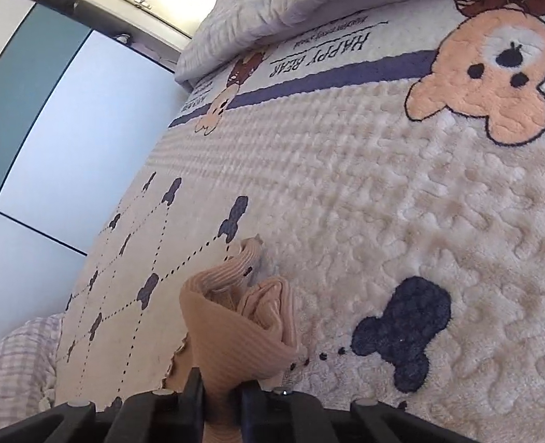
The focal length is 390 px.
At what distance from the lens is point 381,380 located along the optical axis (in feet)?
0.605

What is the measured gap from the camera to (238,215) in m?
0.430

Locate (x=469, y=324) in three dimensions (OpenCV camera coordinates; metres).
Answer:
(0.096, 0.045, 0.164)

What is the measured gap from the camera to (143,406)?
80 millimetres

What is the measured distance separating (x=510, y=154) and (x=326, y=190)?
0.517 ft

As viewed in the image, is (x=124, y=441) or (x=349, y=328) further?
(x=349, y=328)

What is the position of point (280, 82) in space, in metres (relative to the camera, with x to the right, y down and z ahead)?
(0.016, -0.202, 0.535)

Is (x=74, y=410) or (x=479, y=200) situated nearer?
(x=74, y=410)

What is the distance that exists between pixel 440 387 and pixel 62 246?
160.2 centimetres

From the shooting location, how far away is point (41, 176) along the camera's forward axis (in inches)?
53.15

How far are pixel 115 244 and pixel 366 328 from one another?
81.1 cm

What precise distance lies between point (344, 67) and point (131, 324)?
46.5 cm

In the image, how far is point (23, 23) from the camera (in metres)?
1.186

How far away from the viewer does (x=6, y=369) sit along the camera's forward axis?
75.8 cm

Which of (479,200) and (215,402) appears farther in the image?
(479,200)

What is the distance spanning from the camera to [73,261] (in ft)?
4.832

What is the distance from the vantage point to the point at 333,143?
1.116 feet

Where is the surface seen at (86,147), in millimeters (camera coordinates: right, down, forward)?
(-731, -319, 1411)

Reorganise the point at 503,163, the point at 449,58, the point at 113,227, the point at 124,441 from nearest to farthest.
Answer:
the point at 124,441, the point at 503,163, the point at 449,58, the point at 113,227

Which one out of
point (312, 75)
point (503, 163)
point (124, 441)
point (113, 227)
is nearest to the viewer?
point (124, 441)

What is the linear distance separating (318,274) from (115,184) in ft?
4.617

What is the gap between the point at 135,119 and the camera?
147.7 cm

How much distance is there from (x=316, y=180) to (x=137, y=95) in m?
1.360
